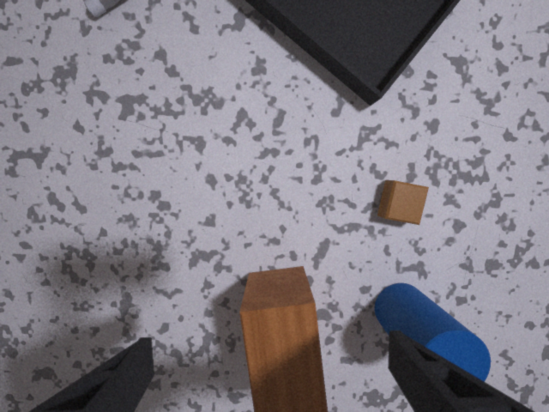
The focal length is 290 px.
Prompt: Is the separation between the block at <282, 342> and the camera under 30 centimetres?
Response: Yes.

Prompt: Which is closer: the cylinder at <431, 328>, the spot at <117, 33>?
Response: The cylinder at <431, 328>.

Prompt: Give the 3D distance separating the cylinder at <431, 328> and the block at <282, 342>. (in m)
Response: 0.08 metres.

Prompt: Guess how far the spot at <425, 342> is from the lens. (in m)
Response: 0.15 metres.

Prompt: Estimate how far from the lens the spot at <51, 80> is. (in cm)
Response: 20 centimetres.

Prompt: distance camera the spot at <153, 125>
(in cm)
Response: 20 centimetres.

